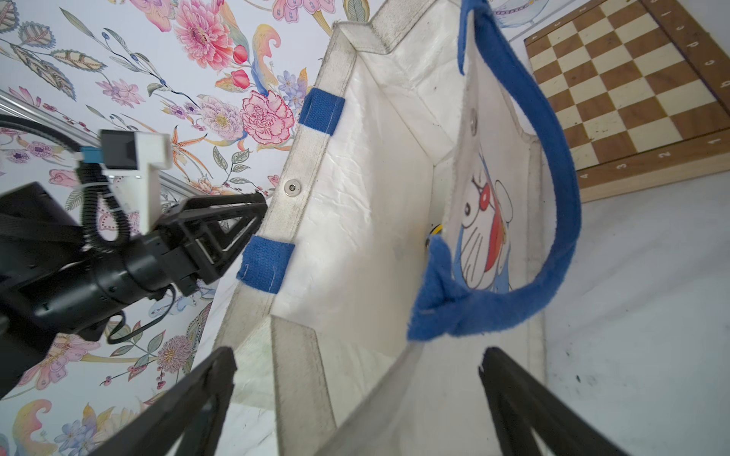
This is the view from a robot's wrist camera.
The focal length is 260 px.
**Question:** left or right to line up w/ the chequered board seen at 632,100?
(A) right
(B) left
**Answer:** (A) right

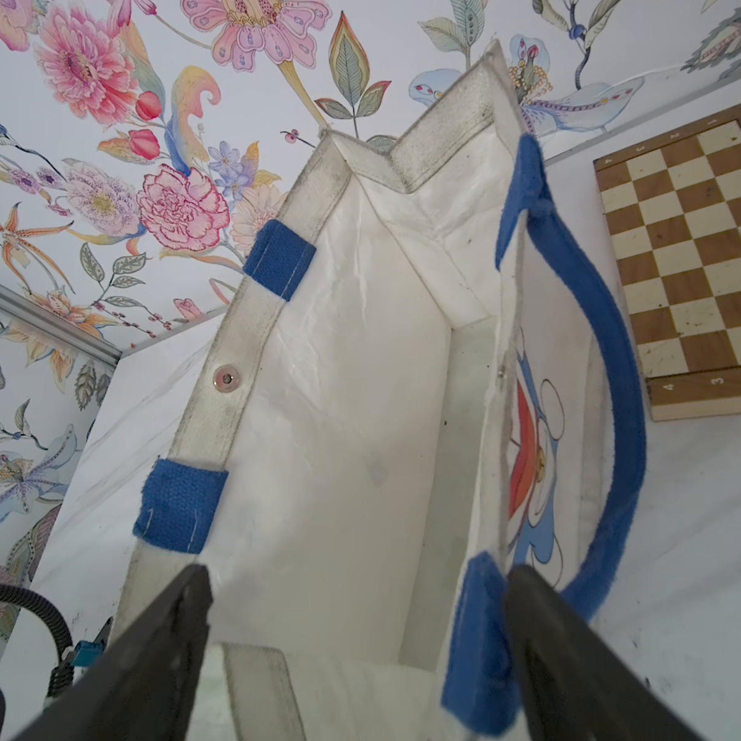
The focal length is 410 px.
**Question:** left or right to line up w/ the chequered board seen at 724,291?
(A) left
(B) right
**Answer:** (B) right

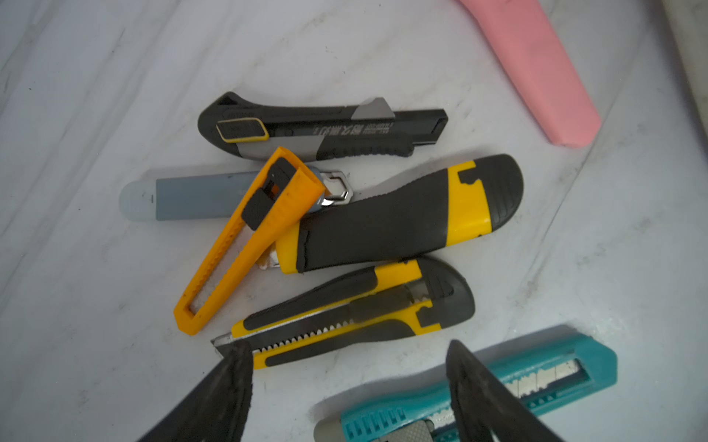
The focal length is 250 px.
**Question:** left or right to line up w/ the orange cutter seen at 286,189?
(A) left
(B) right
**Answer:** (A) left

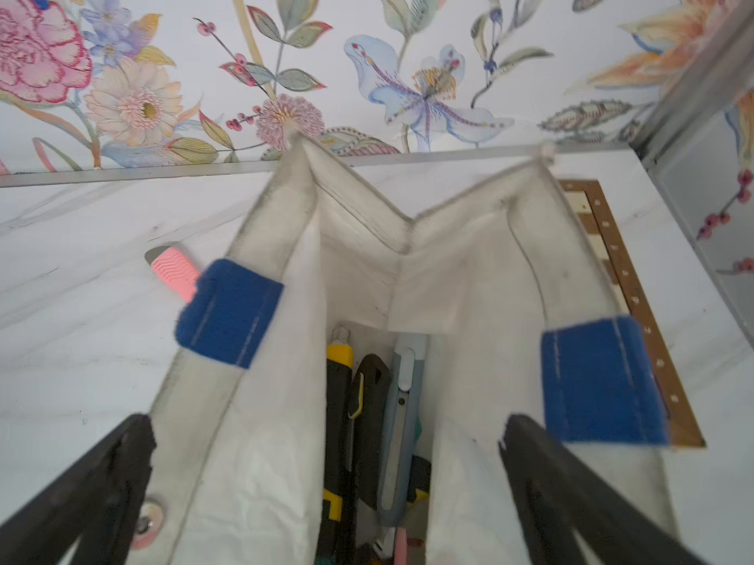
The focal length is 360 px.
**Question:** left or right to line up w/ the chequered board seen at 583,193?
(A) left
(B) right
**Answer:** (B) right

